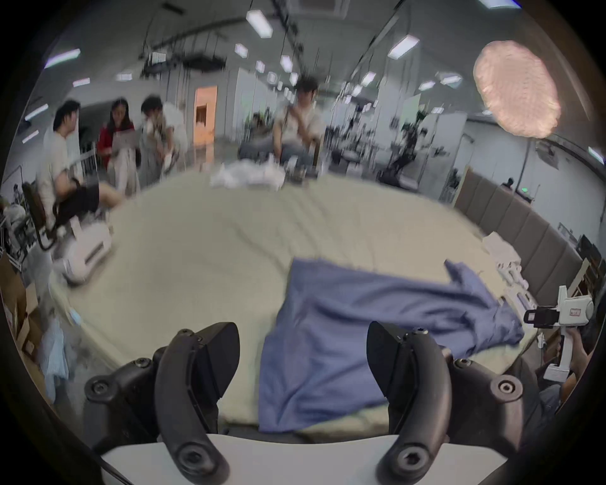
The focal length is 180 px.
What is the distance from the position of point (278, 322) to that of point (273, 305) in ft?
0.110

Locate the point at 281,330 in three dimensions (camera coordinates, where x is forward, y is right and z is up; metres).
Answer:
(0.250, -0.034, -0.132)

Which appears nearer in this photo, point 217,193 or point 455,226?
point 217,193

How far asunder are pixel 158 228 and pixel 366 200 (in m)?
0.814

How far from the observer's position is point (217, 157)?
3.684 metres

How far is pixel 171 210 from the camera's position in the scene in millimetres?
488

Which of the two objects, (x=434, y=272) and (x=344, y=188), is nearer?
(x=434, y=272)

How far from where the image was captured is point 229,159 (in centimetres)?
354.3

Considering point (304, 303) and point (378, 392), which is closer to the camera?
point (378, 392)

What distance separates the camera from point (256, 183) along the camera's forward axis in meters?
0.707

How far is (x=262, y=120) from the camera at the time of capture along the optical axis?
19.028 feet

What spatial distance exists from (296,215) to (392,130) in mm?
6112

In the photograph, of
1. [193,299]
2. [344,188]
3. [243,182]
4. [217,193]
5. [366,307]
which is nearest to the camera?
[193,299]

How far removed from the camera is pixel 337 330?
25.7 centimetres

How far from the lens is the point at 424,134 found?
191.0 centimetres

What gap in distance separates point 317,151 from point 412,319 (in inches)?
58.19

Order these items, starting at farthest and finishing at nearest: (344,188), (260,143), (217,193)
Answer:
(260,143) > (344,188) > (217,193)

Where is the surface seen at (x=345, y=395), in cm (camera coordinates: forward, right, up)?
(18.0, 5.7, -20.6)

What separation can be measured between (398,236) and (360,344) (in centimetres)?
41.3

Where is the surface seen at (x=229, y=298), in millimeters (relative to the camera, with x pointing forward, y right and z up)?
(279, -125, -95)

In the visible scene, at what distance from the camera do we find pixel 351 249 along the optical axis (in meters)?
0.442

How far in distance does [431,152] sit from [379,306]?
9.604ft

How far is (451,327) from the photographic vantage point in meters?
0.268
